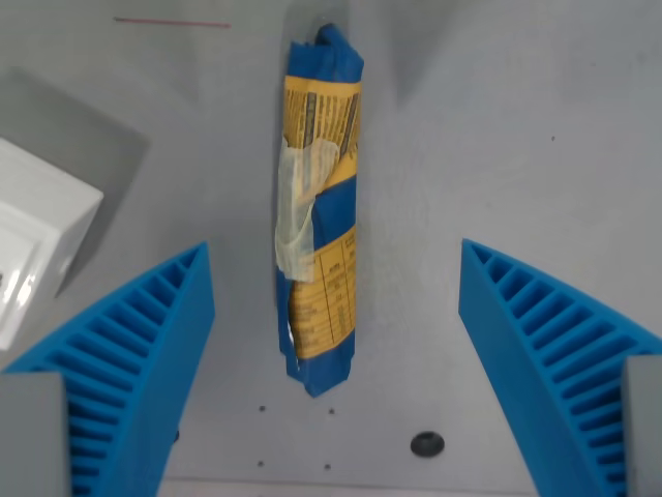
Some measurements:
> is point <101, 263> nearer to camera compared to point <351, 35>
No.
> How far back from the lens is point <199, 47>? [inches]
10.0
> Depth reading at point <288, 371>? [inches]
11.2
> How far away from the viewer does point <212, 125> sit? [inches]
10.5
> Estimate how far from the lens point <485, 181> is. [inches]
10.9
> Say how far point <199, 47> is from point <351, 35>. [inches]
2.4
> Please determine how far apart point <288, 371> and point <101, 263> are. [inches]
3.9
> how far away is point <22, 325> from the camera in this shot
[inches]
10.1
